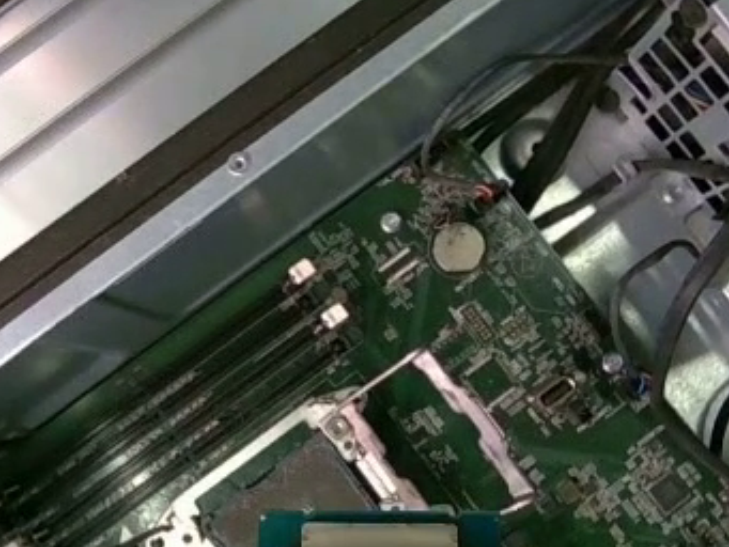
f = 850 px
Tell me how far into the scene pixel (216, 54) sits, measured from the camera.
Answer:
36.5 cm.
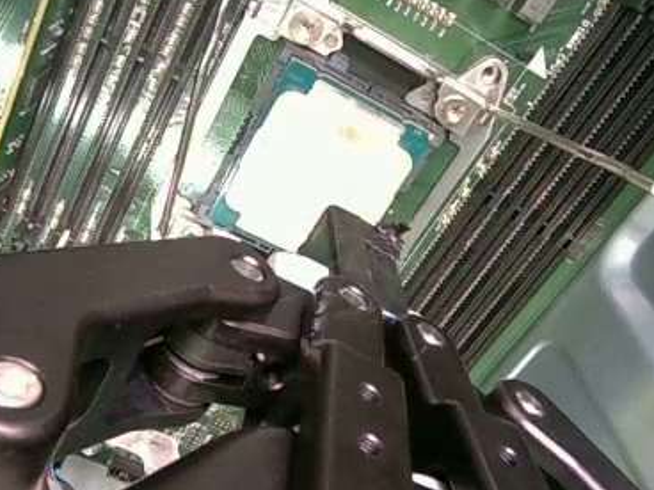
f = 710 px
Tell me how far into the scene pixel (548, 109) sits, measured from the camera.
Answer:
20.1 cm.
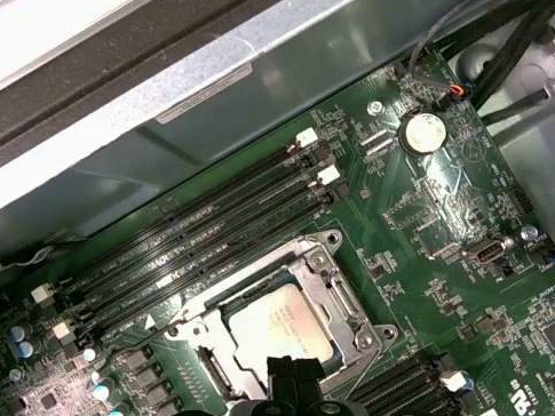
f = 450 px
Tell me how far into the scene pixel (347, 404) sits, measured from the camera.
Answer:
11.7 cm.
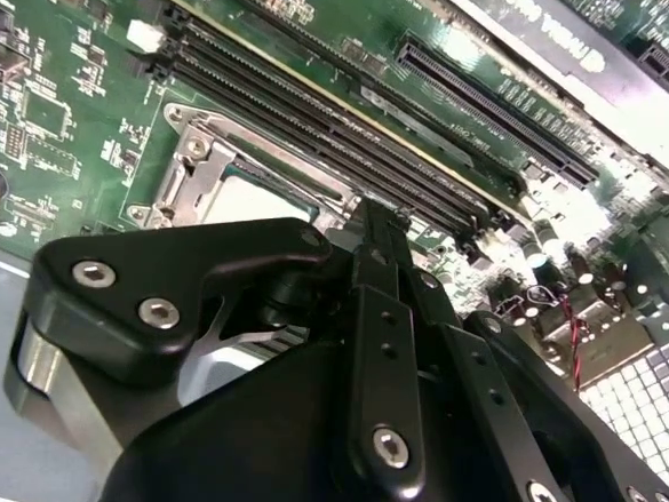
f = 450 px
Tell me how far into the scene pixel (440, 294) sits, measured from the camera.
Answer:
12.2 cm.
